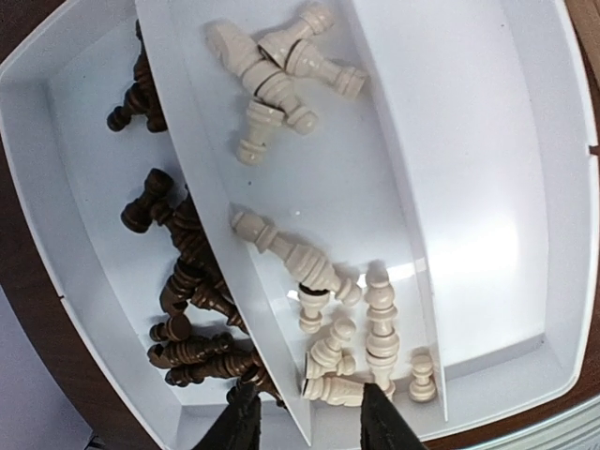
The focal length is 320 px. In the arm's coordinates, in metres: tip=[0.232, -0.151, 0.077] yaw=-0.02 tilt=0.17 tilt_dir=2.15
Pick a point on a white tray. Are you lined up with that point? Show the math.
White tray: at (455, 177)
Spot straight below the gripper: (324, 306)
Error right in the image ≈ 0.060 m
Error up in the image ≈ 0.064 m
Image right, in the arm's axes = (cos(yaw), sin(yaw)) = (cos(-0.02), sin(-0.02)) = (1.000, -0.020)
Image up, in the arm's axes = (-sin(yaw), cos(yaw)) = (0.020, 1.000)
Move = error right × image right + error up × image up = 0.060 × (1.000, -0.020) + 0.064 × (0.020, 1.000) = (0.061, 0.063) m
Goal = tip + move = (0.232, -0.151) + (0.061, 0.063) = (0.293, -0.088) m
Length of the move = √(0.061² + 0.063²) = 0.088 m
Lined up (within 0.02 m)? 0.088 ≥ 0.02, so no
